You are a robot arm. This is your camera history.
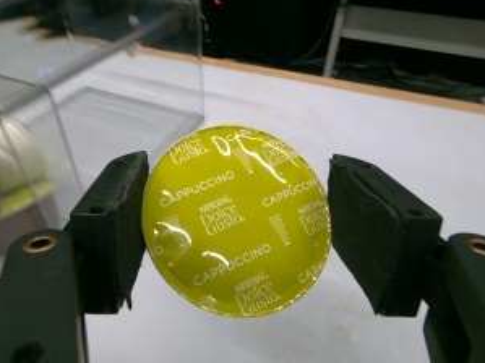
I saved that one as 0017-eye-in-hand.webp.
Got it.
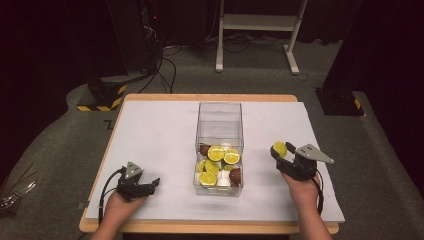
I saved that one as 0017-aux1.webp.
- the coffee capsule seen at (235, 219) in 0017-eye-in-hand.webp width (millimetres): 47
